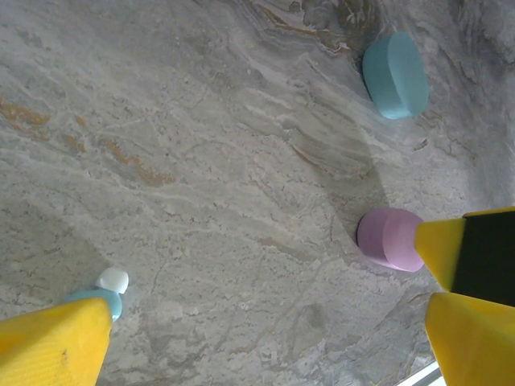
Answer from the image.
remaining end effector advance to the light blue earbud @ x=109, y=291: 1.0in
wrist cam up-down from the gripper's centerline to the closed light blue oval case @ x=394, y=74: up by 2.1in
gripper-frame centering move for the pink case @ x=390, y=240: right by 3.3in and down by 1.8in
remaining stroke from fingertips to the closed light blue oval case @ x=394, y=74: 6.0in
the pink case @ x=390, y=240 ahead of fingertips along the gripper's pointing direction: 4.2in
